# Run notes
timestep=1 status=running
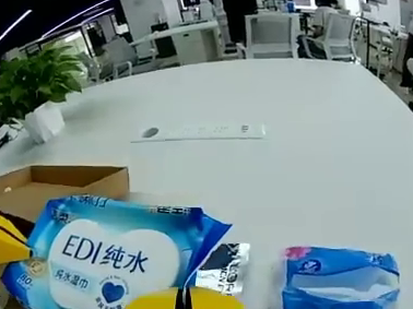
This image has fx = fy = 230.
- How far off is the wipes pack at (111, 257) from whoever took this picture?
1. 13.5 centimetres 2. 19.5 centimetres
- 1
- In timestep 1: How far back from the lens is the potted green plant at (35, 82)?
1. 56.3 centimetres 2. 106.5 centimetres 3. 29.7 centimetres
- 1
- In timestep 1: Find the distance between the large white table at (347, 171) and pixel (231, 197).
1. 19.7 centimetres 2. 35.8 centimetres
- 1
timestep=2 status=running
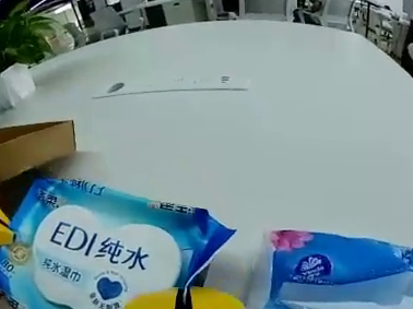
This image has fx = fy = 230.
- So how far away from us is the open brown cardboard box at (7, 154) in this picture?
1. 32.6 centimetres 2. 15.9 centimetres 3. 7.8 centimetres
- 2
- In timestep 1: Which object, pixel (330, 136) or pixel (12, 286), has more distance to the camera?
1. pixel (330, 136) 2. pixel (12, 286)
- 1
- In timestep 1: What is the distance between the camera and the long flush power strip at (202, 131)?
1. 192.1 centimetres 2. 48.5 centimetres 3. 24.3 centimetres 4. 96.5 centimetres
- 2
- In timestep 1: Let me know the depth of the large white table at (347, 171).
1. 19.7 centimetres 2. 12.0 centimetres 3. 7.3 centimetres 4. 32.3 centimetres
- 4
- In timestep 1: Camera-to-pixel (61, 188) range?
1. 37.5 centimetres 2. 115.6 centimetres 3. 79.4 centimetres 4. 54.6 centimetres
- 1
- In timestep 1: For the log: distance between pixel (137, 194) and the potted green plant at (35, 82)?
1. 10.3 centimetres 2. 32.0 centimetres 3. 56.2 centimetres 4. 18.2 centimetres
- 3
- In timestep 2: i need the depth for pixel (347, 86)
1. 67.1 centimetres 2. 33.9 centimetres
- 2
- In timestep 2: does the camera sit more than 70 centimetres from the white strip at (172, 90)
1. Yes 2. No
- 2
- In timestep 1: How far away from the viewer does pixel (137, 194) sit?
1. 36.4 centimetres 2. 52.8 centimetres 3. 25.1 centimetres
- 1
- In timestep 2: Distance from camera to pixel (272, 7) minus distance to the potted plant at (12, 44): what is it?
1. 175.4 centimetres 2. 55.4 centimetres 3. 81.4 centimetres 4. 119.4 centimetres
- 4
